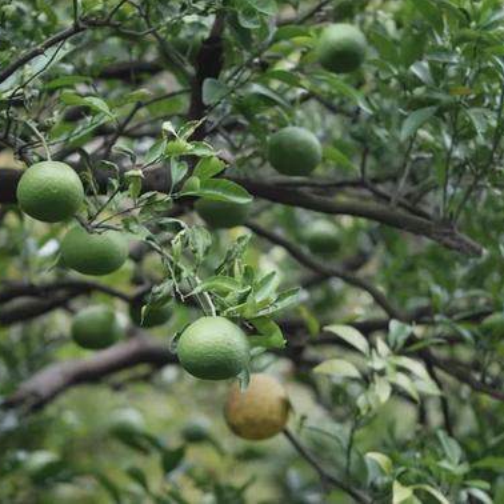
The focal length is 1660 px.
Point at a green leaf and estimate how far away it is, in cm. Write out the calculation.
Position in the image: (222, 191)
Opposite edges: (183, 192), (252, 198)
Apparent size = √((252 − 183)² + (198 − 192)²) = 69 px
Physical size ≈ 6.2 cm
Depth = focal length × physical size / apparent size = 1660 × 6.2 / 69 = 149.2 cm
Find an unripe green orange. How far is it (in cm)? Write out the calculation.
Position in the image: (214, 348)
Opposite edges: (178, 344), (250, 354)
Apparent size = √((250 − 178)² + (354 − 344)²) = 73 px
Physical size ≈ 6.1 cm
Depth = focal length × physical size / apparent size = 1660 × 6.1 / 73 = 138.7 cm
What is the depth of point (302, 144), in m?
1.764
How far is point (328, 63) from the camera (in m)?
1.800
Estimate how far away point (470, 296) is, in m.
2.246
